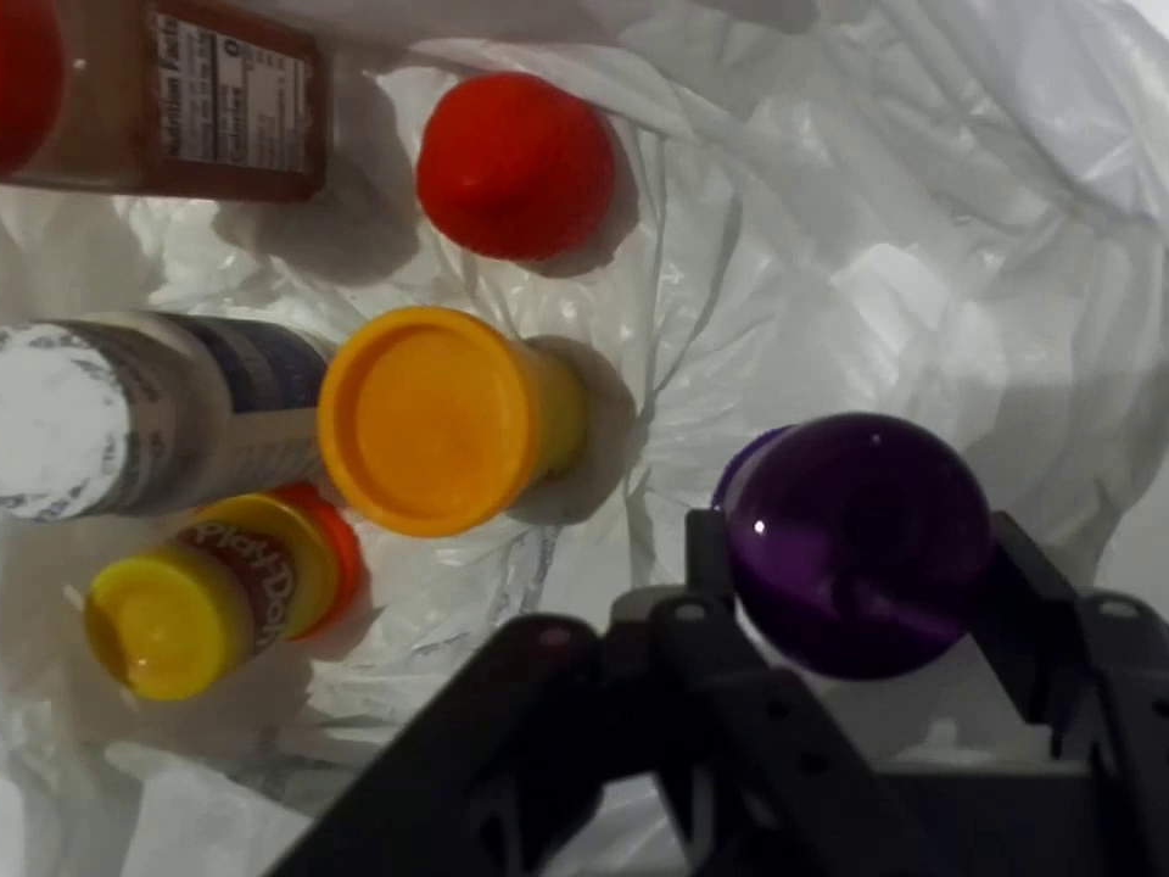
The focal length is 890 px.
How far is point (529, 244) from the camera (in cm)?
20.5
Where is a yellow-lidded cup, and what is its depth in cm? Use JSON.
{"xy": [454, 406], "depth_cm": 19.3}
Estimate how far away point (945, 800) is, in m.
0.091
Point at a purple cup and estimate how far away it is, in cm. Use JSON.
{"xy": [849, 497], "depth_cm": 14.9}
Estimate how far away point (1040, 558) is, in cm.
14.4
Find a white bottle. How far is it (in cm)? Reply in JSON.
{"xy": [134, 412], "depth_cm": 17.6}
